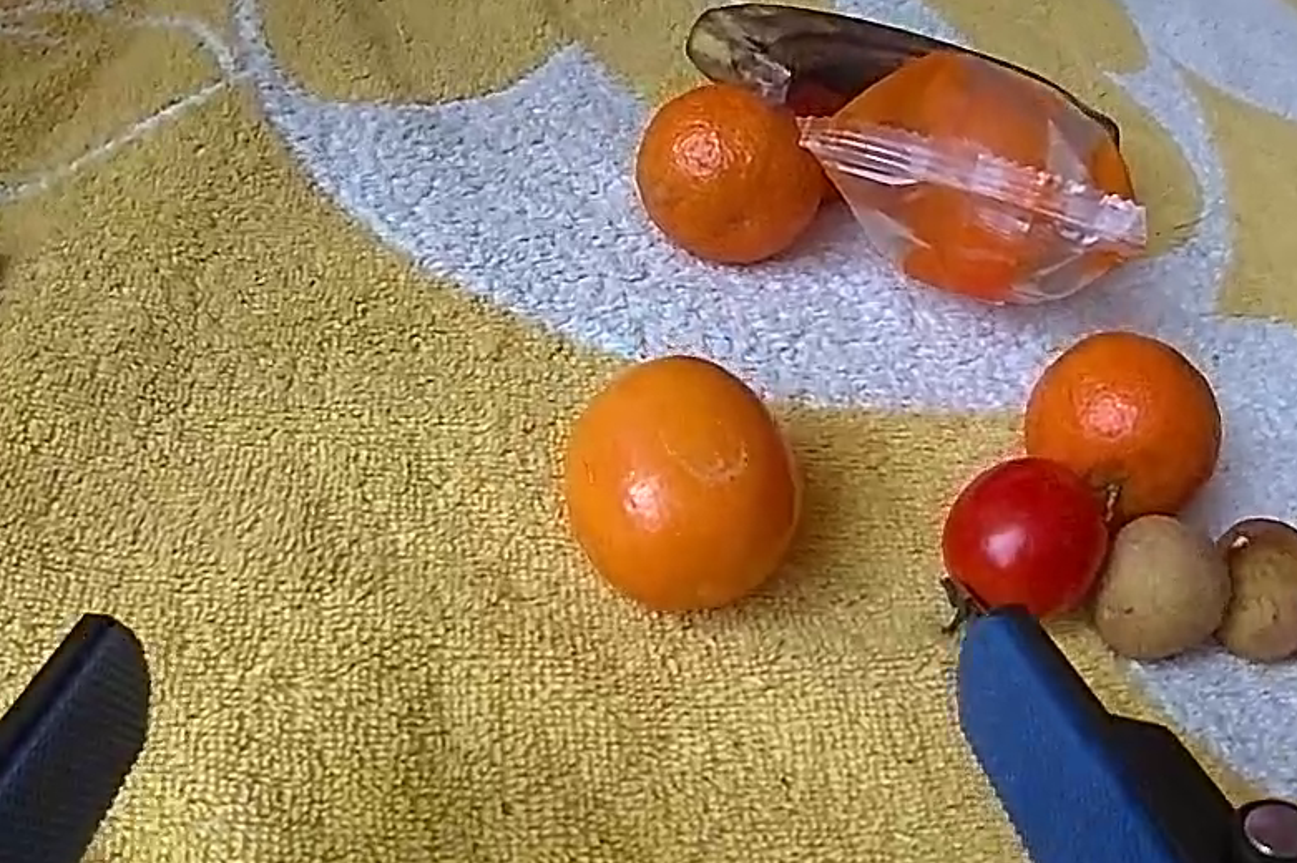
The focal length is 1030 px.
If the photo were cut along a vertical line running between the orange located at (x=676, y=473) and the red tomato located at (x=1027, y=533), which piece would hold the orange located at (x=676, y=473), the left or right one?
left

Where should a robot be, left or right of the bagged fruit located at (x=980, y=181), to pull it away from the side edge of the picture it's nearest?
left

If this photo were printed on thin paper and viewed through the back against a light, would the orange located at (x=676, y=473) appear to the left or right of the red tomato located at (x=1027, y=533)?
right

